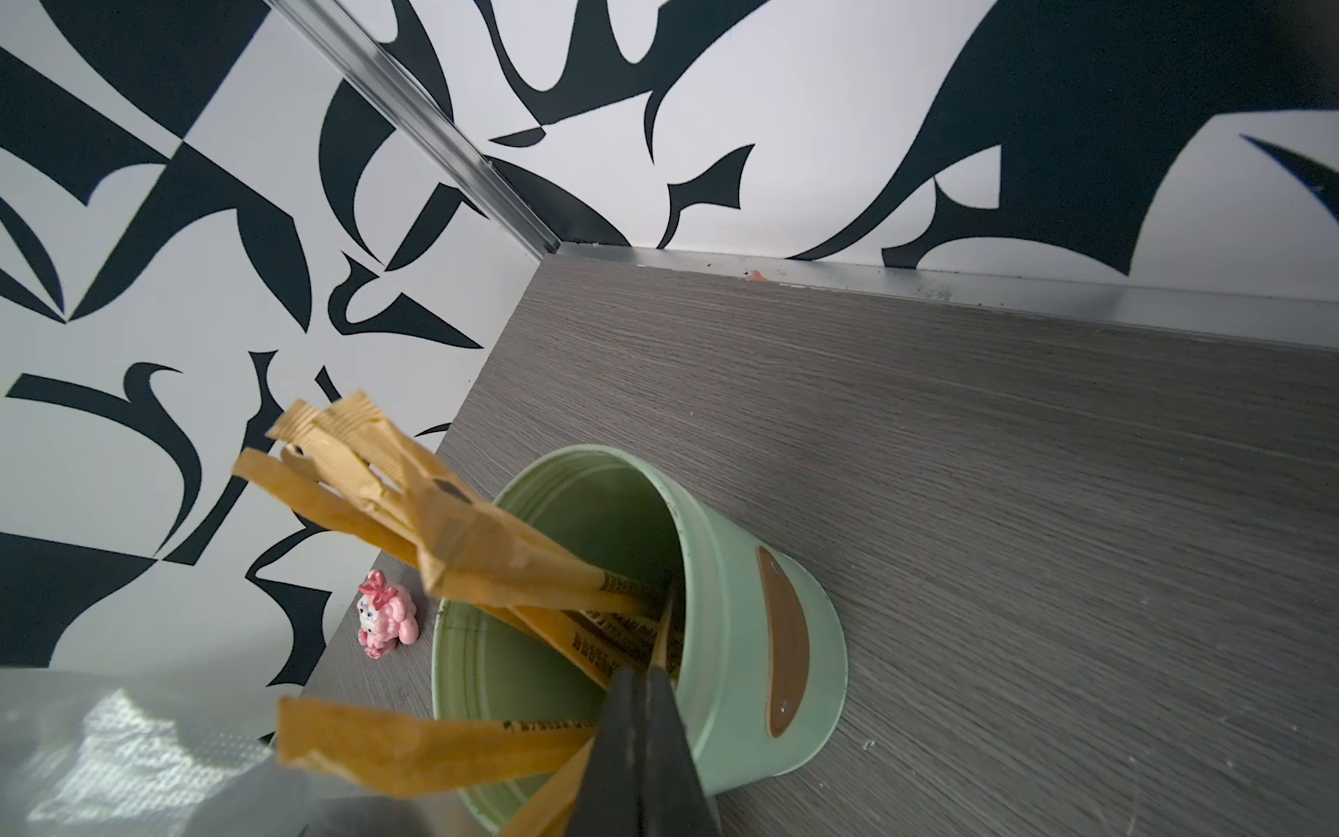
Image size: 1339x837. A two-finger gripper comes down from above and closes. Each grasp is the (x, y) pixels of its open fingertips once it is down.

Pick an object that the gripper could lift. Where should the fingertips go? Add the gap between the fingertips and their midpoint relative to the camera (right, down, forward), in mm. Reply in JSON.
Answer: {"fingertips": [[356, 663], [409, 563]], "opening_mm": 89, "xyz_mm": [-239, 162, 429]}

